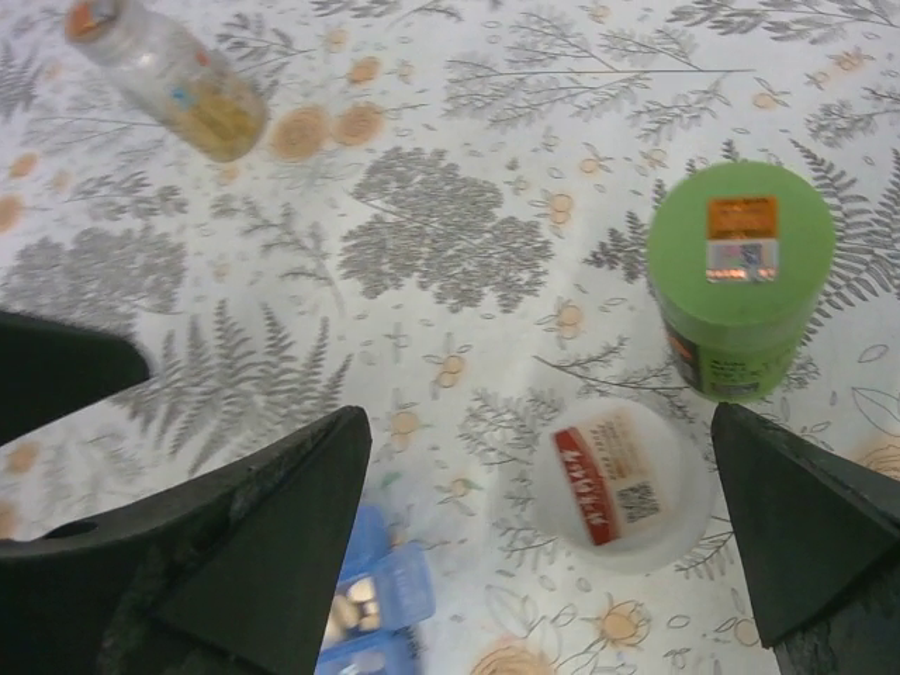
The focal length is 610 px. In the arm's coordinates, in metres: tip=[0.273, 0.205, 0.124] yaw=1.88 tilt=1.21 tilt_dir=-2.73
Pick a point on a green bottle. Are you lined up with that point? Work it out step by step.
Green bottle: pixel (741, 232)
Where the gripper would land, going straight down: (550, 426)
Error right in the image ≈ 0.053 m
Error up in the image ≈ 0.050 m
Image right, in the arm's axes = (cos(yaw), sin(yaw)) = (cos(1.88), sin(1.88)) = (-0.304, 0.953)
Image up, in the arm's axes = (-sin(yaw), cos(yaw)) = (-0.953, -0.304)
Move = error right × image right + error up × image up = 0.053 × (-0.304, 0.953) + 0.050 × (-0.953, -0.304) = (-0.064, 0.035) m
Goal = tip + move = (0.273, 0.205) + (-0.064, 0.035) = (0.209, 0.240) m
Distance to move = √((-0.064)² + 0.035²) = 0.073 m
Lined up (within 0.02 m)? 0.073 ≥ 0.02, so no
